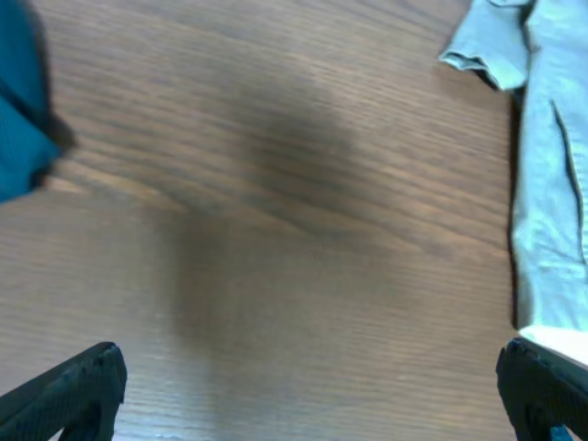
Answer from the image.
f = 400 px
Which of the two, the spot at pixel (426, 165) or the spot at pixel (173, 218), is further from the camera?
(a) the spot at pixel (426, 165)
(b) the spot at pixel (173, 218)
a
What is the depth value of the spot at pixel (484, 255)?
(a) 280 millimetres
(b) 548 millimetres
a
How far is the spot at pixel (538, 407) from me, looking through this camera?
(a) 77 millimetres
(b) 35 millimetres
a
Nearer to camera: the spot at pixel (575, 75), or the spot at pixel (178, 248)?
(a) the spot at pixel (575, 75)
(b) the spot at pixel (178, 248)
b
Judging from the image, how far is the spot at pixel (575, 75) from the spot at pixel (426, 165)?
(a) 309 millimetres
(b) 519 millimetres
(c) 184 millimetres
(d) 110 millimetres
c
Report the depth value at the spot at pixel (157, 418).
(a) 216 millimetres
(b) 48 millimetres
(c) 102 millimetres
a
